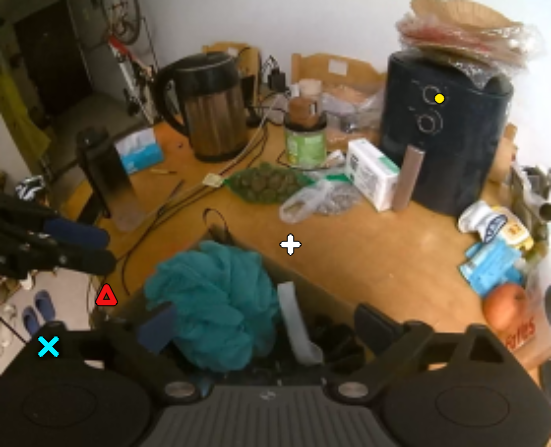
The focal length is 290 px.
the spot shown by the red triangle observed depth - 19 in.
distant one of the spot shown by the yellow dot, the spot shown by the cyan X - The spot shown by the yellow dot.
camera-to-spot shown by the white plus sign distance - 21 in.
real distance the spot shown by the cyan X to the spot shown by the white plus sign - 19 in.
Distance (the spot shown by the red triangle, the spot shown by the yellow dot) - 27 in.
